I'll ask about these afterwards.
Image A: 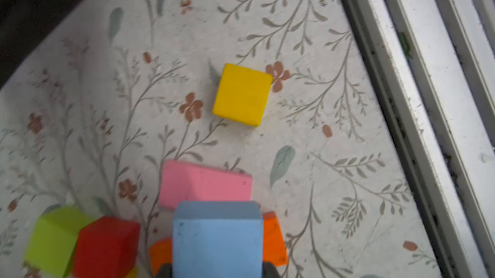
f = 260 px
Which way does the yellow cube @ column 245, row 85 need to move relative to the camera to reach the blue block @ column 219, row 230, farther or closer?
Closer
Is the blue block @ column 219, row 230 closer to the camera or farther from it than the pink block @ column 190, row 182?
Closer
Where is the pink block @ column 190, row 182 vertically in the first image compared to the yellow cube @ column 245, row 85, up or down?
Down
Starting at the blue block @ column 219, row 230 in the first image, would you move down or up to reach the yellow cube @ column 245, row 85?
Up
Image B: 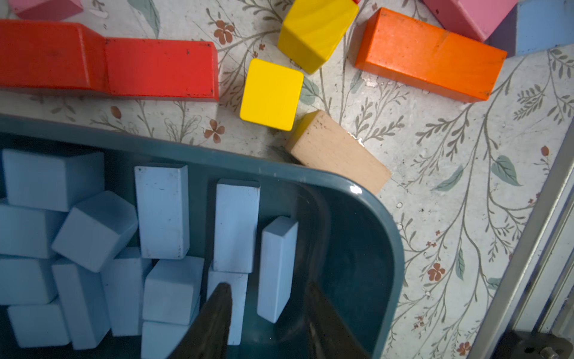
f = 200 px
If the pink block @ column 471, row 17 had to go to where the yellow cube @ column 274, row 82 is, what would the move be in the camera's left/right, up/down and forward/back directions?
Left 11.7 centimetres; down 4.4 centimetres; back 1.7 centimetres
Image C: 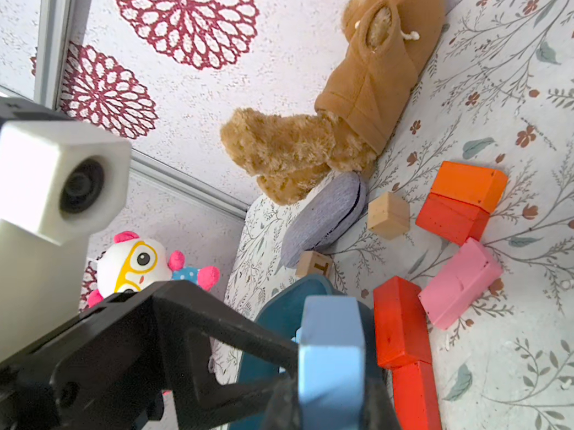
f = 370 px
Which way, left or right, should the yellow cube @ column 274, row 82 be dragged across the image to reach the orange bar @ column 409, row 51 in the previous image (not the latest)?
Right
